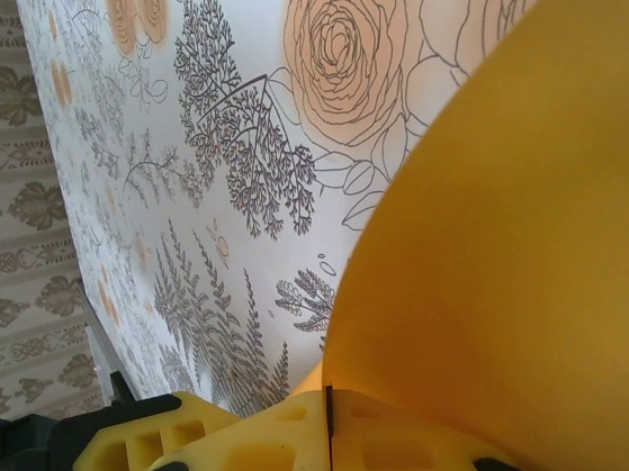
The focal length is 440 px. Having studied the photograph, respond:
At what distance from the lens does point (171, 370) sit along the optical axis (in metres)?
0.275

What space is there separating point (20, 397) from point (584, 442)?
31.72 inches

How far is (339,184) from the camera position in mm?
96

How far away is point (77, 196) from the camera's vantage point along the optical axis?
423 mm

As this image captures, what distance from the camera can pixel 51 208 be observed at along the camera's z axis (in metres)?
0.605

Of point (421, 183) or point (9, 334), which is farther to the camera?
point (9, 334)

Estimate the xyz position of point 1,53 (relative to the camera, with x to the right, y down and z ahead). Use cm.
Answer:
(-36.4, -21.2, 51.8)

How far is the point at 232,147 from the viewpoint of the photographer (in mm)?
133

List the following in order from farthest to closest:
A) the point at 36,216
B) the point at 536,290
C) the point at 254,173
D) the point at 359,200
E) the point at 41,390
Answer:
the point at 41,390
the point at 36,216
the point at 254,173
the point at 359,200
the point at 536,290

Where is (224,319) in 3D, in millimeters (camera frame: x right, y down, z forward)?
(-36, 33, 174)

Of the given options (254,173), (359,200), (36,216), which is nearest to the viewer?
(359,200)

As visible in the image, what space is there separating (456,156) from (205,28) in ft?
0.312

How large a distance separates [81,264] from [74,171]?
0.607 ft

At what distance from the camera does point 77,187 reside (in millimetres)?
409

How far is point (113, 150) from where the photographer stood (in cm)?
25.8

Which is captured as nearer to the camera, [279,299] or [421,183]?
[421,183]

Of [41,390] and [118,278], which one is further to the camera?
[41,390]

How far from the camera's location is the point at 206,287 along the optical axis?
0.183 m

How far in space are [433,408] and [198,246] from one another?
0.121 meters

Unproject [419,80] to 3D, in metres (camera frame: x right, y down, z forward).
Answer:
(0.017, -0.026, 0.072)

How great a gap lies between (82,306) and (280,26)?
688 mm

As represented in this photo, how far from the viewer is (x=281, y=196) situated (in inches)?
4.59
